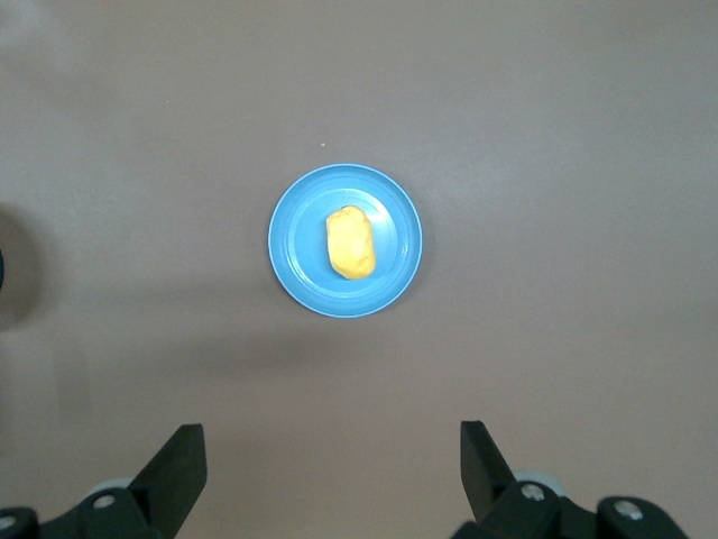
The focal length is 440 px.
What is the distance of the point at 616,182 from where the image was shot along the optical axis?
56.9 centimetres

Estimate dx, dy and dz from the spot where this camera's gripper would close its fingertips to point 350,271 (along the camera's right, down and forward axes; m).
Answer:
(-0.003, -0.060, 0.369)

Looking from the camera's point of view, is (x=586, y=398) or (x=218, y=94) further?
(x=586, y=398)

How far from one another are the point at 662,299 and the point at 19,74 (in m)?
0.897

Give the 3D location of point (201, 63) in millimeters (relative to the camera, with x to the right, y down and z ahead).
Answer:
(-206, -267, 554)

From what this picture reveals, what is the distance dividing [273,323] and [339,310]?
9.5 centimetres

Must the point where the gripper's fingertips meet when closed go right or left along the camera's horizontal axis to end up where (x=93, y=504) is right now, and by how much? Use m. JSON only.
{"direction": "left", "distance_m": 0.052}

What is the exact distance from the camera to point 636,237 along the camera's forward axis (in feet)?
1.889

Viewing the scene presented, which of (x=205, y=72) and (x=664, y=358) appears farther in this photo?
(x=664, y=358)

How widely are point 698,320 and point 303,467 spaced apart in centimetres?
58.1

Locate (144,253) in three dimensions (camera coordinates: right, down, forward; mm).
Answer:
(-291, -24, 578)

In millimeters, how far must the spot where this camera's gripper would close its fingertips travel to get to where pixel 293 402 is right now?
458

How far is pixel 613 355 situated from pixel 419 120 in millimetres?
414

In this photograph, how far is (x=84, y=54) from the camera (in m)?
0.551

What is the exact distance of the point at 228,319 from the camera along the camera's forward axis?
0.587 meters

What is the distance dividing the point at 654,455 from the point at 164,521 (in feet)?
2.308

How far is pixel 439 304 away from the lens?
0.585 metres

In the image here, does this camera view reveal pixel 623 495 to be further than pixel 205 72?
Yes

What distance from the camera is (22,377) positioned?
1.949ft

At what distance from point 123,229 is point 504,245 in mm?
507

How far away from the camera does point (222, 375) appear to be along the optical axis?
23.39 inches

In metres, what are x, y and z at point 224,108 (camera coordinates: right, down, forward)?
(-0.177, -0.211, 0.560)

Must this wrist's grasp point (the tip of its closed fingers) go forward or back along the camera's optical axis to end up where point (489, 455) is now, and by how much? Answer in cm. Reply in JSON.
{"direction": "back", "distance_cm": 4.2}

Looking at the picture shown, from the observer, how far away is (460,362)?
1.945 feet

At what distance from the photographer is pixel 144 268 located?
1.903ft
